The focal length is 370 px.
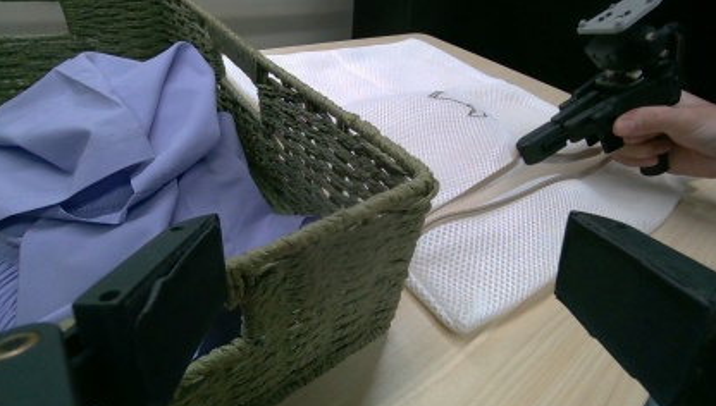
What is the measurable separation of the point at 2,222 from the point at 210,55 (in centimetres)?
18.6

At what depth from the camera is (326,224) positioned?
0.128 meters

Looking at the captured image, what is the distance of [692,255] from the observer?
0.331m

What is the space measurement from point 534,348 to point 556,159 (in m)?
0.229

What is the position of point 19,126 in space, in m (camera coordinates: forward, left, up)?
(0.213, 0.195, 0.044)

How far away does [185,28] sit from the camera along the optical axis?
0.336 m

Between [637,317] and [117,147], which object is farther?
[117,147]

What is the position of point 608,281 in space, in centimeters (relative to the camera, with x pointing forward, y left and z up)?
(7.8, -5.3, -1.7)

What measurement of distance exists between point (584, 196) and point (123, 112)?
1.258 ft

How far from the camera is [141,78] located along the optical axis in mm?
244

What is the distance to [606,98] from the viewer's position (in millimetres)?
338

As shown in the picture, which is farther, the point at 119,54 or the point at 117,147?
the point at 119,54

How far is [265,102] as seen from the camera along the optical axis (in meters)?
0.246

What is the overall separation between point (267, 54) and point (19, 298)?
467mm

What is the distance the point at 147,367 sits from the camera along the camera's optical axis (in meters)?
0.060

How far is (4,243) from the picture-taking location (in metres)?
0.193

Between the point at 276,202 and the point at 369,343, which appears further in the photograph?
the point at 276,202

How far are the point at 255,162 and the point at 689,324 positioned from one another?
0.293 meters

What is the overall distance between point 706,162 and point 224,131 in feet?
1.373

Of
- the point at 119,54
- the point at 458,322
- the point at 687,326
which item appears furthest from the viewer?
the point at 119,54

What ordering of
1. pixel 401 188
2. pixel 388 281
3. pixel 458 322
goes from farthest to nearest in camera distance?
pixel 458 322 > pixel 388 281 > pixel 401 188

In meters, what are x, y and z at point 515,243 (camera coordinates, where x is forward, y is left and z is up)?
(0.287, -0.121, -0.031)

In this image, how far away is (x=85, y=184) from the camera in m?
0.185
